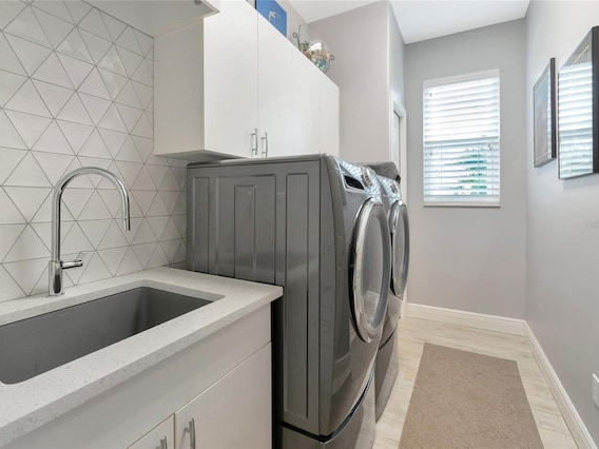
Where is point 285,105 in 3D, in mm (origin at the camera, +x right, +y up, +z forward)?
(-84, 669, 1849)

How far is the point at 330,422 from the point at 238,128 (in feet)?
3.97

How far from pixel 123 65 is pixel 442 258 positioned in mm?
3074

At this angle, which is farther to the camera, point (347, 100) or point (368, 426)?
point (347, 100)

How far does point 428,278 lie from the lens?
3.36m

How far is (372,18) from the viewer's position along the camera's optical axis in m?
2.65

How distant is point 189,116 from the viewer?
130 cm

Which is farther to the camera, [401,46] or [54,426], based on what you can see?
[401,46]

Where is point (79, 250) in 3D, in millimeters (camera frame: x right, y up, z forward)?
(-801, -94, 1156)

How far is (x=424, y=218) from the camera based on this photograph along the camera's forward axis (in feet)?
11.0

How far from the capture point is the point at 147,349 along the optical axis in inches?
26.4

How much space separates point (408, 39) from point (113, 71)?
295 centimetres

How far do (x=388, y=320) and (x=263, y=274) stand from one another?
91cm

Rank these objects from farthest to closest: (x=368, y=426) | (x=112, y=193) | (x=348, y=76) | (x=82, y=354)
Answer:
1. (x=348, y=76)
2. (x=368, y=426)
3. (x=112, y=193)
4. (x=82, y=354)

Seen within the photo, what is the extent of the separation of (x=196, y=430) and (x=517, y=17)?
3.81 metres

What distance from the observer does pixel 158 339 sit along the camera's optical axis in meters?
0.71

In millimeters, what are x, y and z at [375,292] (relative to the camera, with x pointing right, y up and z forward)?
(339, -305, 1485)

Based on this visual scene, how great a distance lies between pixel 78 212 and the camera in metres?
1.16

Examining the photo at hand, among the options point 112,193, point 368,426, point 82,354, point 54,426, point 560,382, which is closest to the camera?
point 54,426

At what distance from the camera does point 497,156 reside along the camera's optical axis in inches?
122

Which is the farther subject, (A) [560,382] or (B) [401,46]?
(B) [401,46]

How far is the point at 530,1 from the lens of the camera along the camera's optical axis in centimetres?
270

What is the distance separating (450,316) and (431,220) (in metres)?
0.95
